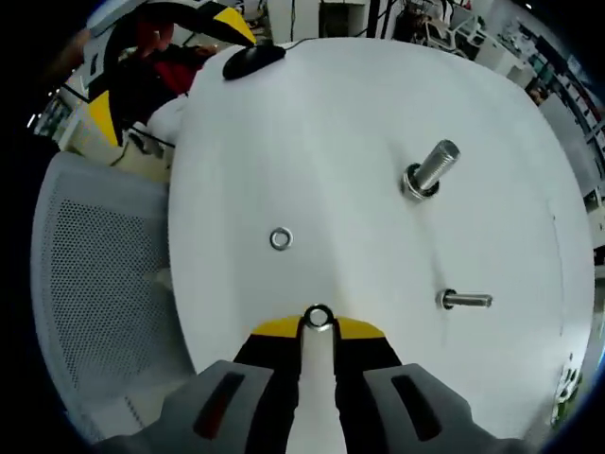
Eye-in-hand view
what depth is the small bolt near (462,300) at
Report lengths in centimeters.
Maybe 11.1 cm.
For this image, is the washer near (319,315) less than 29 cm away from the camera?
Yes.
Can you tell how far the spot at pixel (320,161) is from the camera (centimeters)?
18.1 cm, roughly.
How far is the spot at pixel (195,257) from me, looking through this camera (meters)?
Depth: 0.164 m.
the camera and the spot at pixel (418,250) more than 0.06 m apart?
Yes.
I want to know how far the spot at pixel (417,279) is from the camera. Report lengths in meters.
The depth is 0.149 m.
